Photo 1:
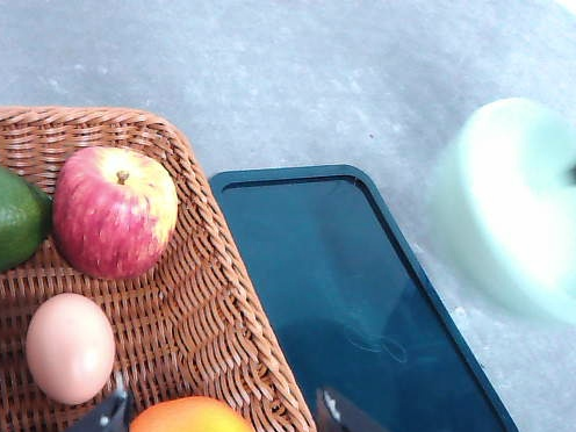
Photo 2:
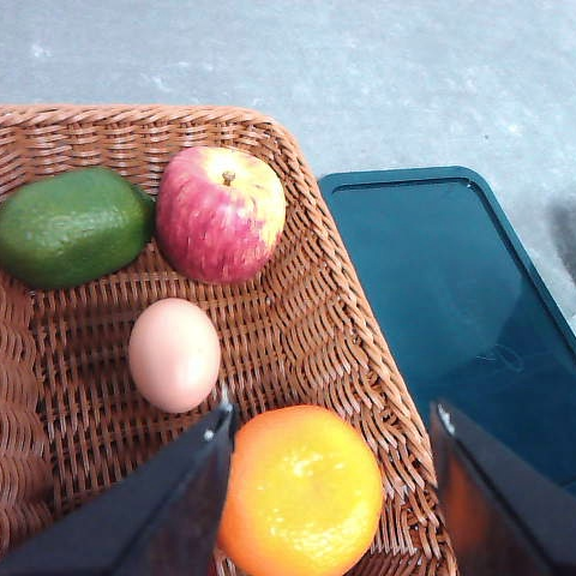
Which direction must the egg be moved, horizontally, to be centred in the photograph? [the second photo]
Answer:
right
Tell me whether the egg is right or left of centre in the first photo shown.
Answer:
left
